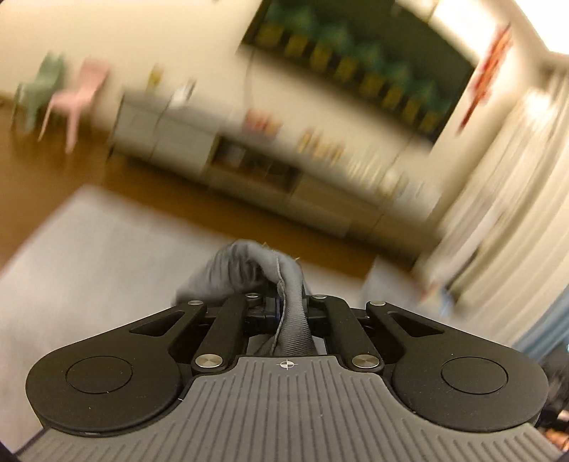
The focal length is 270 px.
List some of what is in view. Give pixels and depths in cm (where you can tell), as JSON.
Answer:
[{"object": "long low cabinet", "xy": [248, 160], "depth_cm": 168.2}, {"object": "garment", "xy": [248, 267]}, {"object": "bed cover", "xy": [89, 256], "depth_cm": 34.6}]

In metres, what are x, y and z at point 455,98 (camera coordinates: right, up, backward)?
(1.211, 0.926, -1.511)

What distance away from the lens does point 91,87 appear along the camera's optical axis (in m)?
1.437

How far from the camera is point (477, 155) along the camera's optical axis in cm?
188.1

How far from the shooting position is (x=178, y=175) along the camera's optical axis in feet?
5.129

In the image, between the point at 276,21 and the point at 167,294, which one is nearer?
the point at 167,294

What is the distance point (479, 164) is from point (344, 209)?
1299 millimetres

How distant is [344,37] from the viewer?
4.311 ft

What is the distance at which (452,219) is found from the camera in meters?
1.876

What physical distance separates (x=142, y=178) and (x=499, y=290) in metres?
2.785

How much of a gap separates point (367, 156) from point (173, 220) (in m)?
1.295

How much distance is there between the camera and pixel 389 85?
58.31 inches

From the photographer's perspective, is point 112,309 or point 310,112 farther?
point 310,112

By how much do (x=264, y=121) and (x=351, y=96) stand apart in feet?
1.976

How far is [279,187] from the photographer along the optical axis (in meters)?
1.631

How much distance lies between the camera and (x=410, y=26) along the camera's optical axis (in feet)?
4.097

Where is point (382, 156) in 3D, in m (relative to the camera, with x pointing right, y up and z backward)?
(0.691, 0.517, -1.881)
